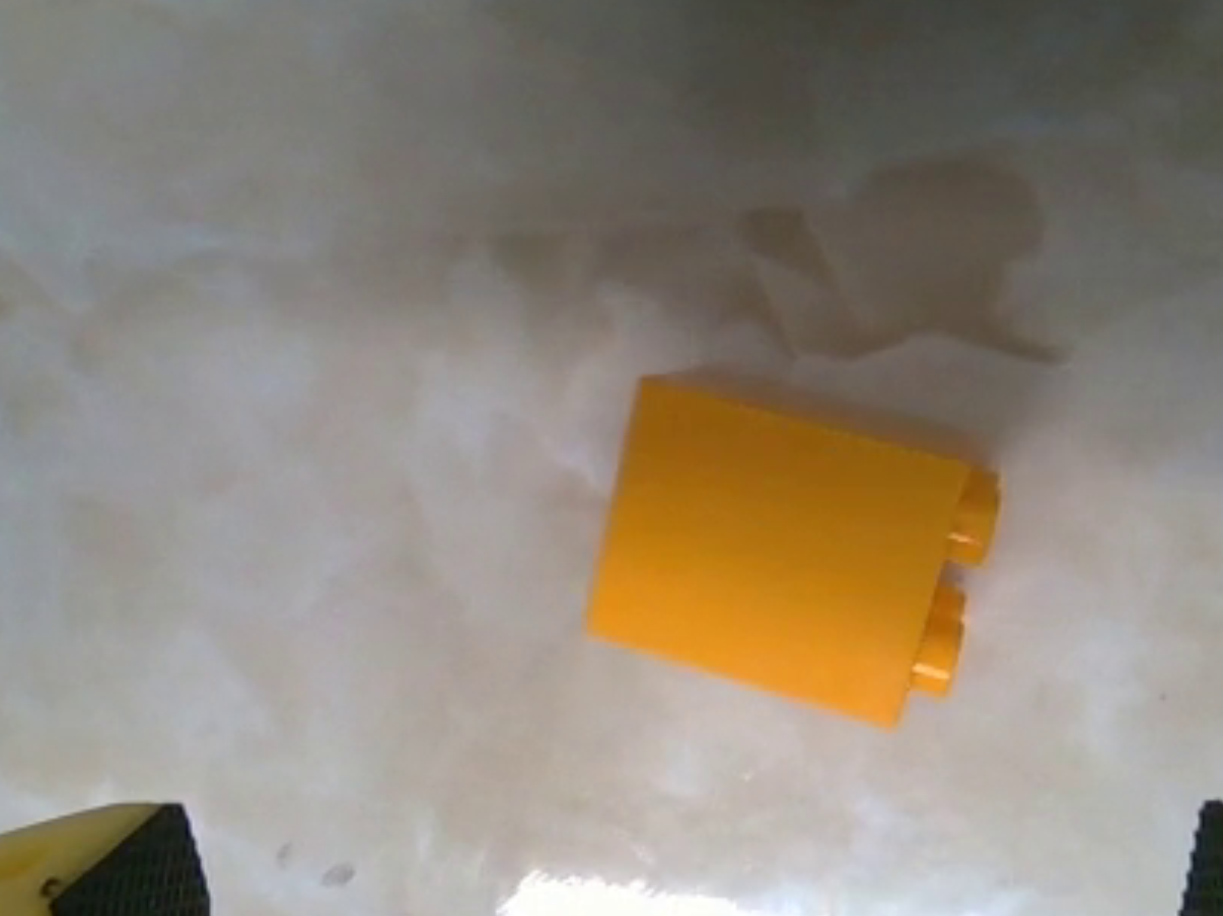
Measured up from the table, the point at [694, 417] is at 0.03m.
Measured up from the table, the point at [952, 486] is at 0.03m.
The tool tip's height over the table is 0.08m.
